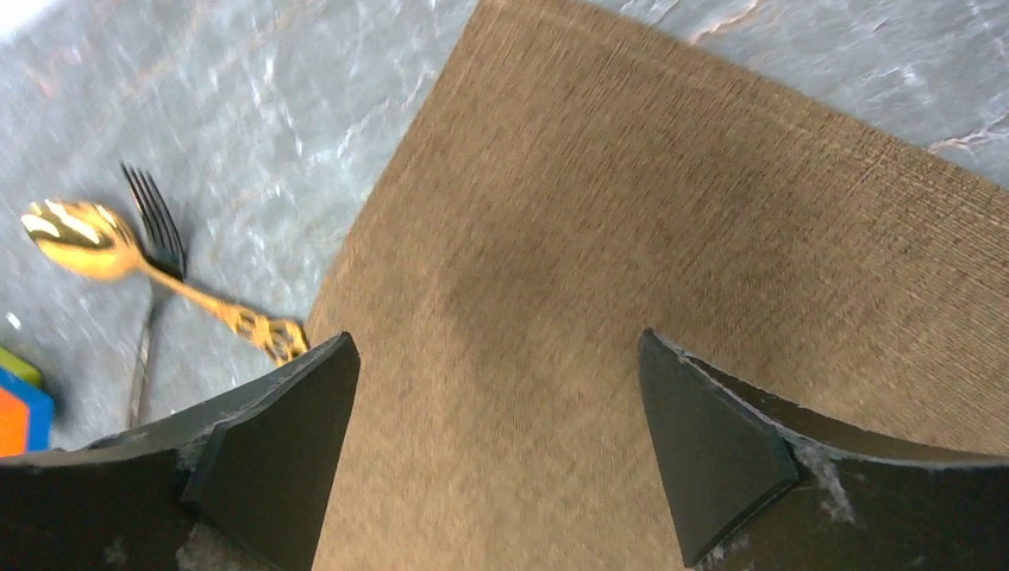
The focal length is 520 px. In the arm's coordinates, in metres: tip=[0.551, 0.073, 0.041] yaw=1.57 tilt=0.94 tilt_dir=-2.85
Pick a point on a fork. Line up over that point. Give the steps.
Fork: at (151, 226)
Where the gripper would land: (527, 336)
Error right in the picture ≈ -0.185 m
Error up in the picture ≈ 0.045 m
Picture right, in the arm's axes = (cos(yaw), sin(yaw)) = (cos(1.57), sin(1.57)) = (0.001, 1.000)
Picture up, in the arm's axes = (-sin(yaw), cos(yaw)) = (-1.000, 0.001)
Move = error right × picture right + error up × picture up = -0.185 × (0.001, 1.000) + 0.045 × (-1.000, 0.001) = (-0.045, -0.185) m
New position = tip + move = (0.551, 0.073) + (-0.045, -0.185) = (0.506, -0.112) m
Distance to move = √((-0.045)² + (-0.185)²) = 0.190 m
Lined up before moving (within 0.02 m)? 0.190 ≥ 0.02, so no
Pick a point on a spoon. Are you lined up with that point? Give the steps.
Spoon: at (83, 238)
Where the gripper would land: (527, 336)
Error right in the picture ≈ -0.213 m
Error up in the picture ≈ 0.039 m
Picture right, in the arm's axes = (cos(yaw), sin(yaw)) = (cos(1.57), sin(1.57)) = (0.001, 1.000)
Picture up, in the arm's axes = (-sin(yaw), cos(yaw)) = (-1.000, 0.001)
Move = error right × picture right + error up × picture up = -0.213 × (0.001, 1.000) + 0.039 × (-1.000, 0.001) = (-0.039, -0.213) m
New position = tip + move = (0.551, 0.073) + (-0.039, -0.213) = (0.512, -0.140) m
Distance to move = √((-0.039)² + (-0.213)²) = 0.217 m
Lined up (within 0.02 m)? 0.217 ≥ 0.02, so no
